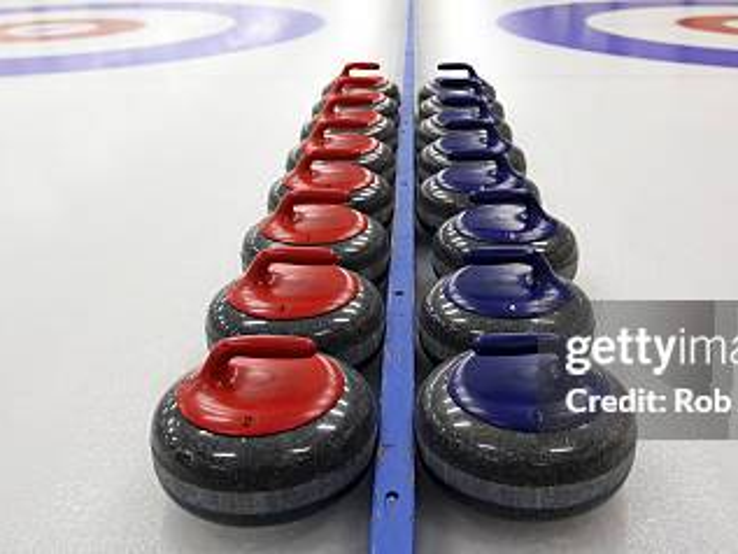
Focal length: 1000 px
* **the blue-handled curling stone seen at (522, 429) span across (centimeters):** 29.0
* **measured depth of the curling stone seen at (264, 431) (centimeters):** 125.1
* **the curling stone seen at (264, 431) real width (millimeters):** 290
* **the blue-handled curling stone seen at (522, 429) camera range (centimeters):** 126.5
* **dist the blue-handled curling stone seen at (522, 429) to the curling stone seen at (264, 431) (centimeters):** 32.6
